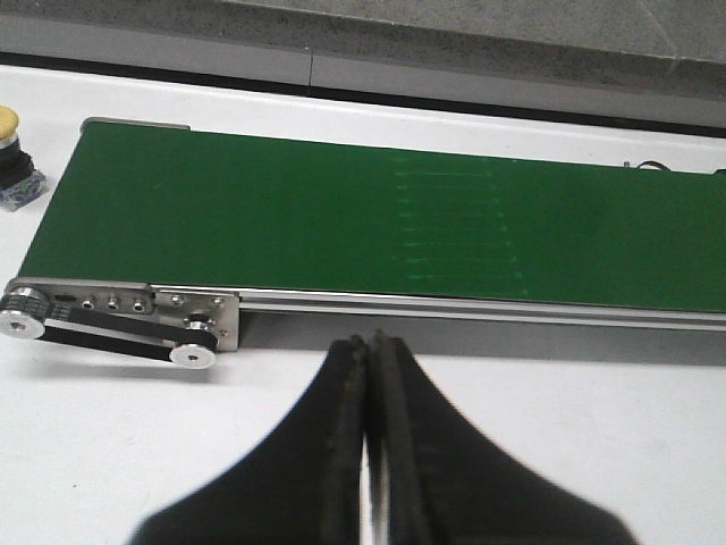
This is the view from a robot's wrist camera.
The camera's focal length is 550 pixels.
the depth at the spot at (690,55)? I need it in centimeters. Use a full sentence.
Seen from the camera, the spot at (690,55) lies at a depth of 58.2 cm.
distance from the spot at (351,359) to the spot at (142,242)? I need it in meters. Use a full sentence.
The segment joining the spot at (351,359) and the spot at (142,242) has a length of 0.285 m.
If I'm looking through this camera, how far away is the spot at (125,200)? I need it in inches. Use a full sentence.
Seen from the camera, the spot at (125,200) lies at a depth of 14.9 in.
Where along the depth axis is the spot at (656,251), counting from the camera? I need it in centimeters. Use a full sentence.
The spot at (656,251) sits 41.4 cm from the camera.
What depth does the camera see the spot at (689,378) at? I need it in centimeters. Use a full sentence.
From the lens, the spot at (689,378) is about 43.0 cm away.
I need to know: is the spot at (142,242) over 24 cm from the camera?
Yes.
